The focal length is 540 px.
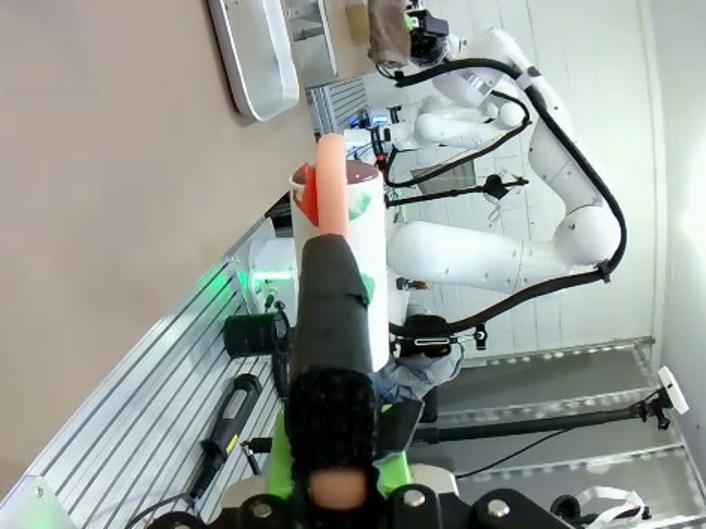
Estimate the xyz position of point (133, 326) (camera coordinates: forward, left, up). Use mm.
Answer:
(472, 204, -55)

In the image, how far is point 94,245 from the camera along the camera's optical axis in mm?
431

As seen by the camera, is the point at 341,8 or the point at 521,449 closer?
the point at 341,8

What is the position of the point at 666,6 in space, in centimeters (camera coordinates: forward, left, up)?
(319.1, -227.3, 193.0)

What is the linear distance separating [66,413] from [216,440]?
0.491m

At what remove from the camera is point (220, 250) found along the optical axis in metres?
0.675

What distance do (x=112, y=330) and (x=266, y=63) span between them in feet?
2.129

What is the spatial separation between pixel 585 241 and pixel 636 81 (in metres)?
3.549

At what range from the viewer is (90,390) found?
1.307 ft

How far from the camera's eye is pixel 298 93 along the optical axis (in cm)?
103.1

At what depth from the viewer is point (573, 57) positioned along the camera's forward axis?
3.714 metres

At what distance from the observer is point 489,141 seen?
85.92 inches

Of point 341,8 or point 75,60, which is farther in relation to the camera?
point 341,8

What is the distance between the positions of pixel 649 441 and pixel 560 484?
2.534 ft

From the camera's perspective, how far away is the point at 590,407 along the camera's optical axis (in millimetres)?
3759

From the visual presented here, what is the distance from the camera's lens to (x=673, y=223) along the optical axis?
371.8cm

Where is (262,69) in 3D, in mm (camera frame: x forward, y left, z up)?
(902, 157, 345)

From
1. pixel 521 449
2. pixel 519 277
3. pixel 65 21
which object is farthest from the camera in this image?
pixel 521 449

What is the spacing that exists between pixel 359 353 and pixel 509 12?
4.228m

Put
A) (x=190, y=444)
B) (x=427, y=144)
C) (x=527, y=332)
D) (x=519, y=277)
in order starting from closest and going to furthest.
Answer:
(x=190, y=444) → (x=519, y=277) → (x=427, y=144) → (x=527, y=332)

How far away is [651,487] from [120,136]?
355.4cm

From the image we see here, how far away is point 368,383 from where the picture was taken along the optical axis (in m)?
0.115

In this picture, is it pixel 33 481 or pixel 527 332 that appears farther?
pixel 527 332
